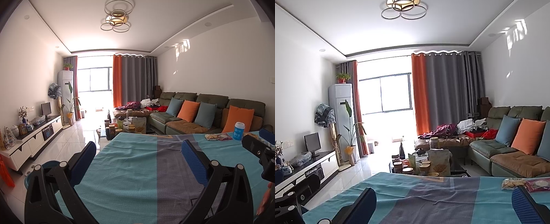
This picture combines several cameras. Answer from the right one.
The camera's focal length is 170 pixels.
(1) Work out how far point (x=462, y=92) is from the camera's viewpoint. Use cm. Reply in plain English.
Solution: The depth is 370 cm.
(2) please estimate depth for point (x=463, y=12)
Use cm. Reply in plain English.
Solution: 214 cm.
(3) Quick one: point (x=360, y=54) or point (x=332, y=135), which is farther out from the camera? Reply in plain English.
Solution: Point (x=360, y=54) is further away.
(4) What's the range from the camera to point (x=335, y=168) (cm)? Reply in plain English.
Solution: I'd estimate 264 cm.
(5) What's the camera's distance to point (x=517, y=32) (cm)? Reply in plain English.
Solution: 212 cm.
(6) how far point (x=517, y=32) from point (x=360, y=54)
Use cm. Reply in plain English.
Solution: Looks like 312 cm.
